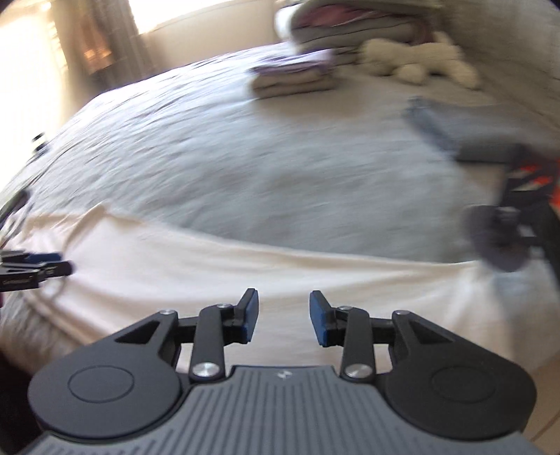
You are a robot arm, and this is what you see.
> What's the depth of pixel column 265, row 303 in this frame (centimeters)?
18.7 centimeters
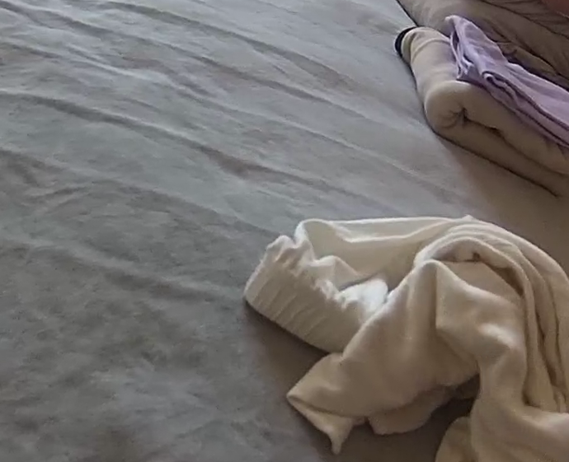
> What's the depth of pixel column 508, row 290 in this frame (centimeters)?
26.6 centimeters
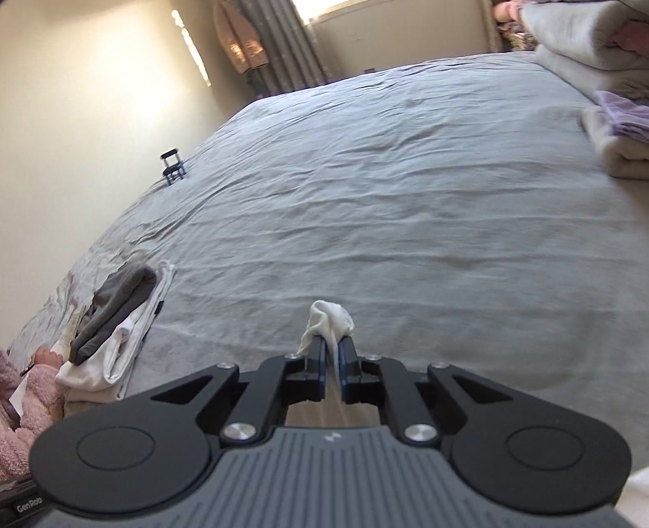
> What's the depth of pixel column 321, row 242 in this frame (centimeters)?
36.7 centimeters
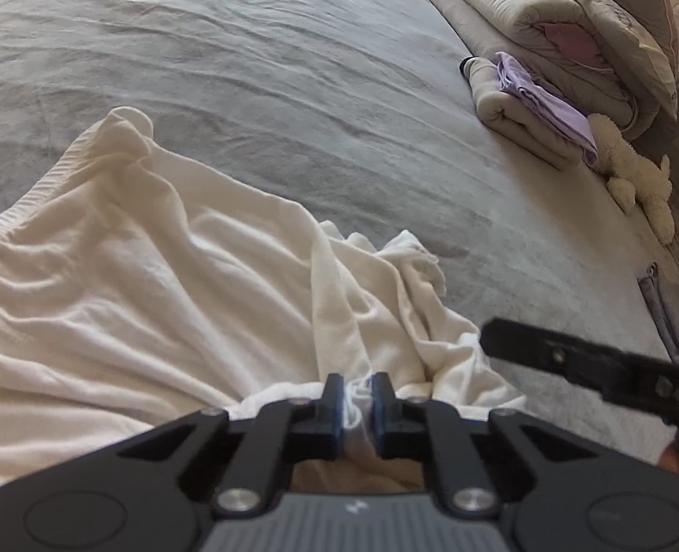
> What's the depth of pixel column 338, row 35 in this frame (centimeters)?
44.6 centimeters
